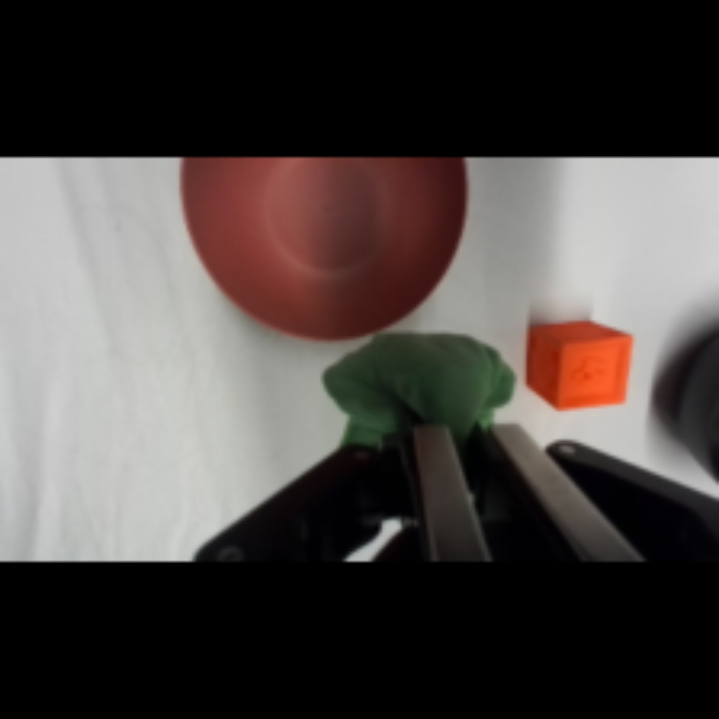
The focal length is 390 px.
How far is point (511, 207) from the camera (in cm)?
30.4
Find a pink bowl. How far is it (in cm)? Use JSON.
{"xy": [325, 239], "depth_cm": 29.7}
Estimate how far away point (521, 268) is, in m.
0.319
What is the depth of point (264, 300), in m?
0.270
